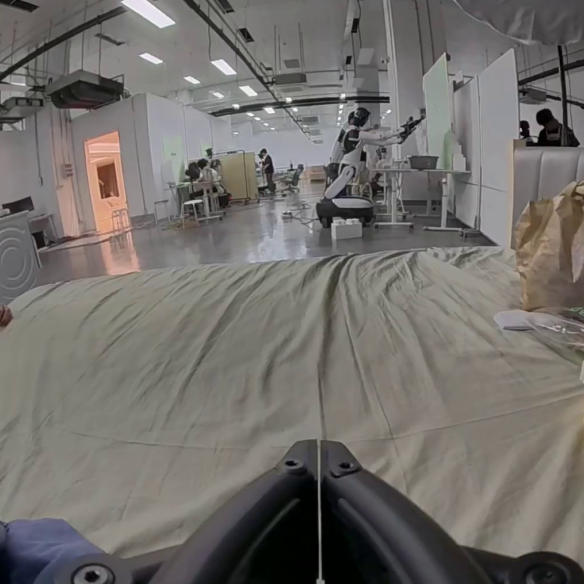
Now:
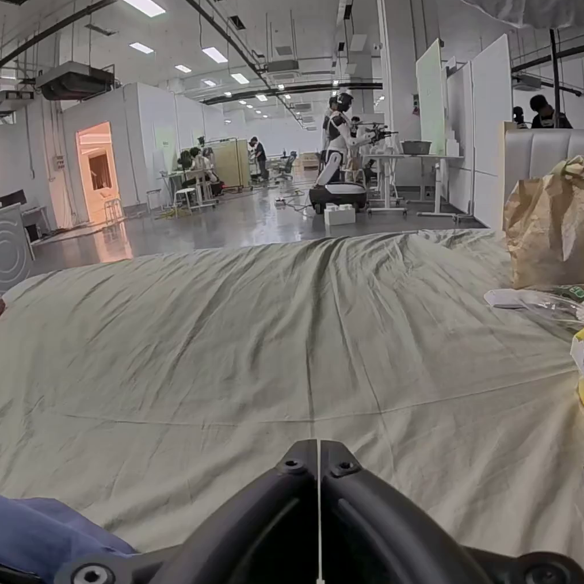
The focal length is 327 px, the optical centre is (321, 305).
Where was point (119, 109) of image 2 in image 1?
[128, 118]
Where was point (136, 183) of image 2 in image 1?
[144, 193]
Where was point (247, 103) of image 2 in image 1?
[254, 115]
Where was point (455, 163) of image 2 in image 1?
[462, 178]
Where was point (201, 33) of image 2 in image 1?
[210, 44]
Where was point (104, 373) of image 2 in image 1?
[114, 391]
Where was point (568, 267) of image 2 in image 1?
[578, 289]
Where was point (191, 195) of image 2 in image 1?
[199, 207]
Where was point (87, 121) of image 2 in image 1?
[96, 130]
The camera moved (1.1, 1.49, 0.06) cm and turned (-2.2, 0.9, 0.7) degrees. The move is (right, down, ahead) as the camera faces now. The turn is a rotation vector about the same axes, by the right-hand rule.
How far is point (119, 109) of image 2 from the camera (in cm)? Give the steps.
Match in image 1: (128, 118)
Lens distortion: too large to triangulate
Estimated depth ≈ 524.1 cm
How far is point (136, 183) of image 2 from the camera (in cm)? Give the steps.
Match in image 1: (144, 193)
Lens distortion: too large to triangulate
Estimated depth ≈ 588.0 cm
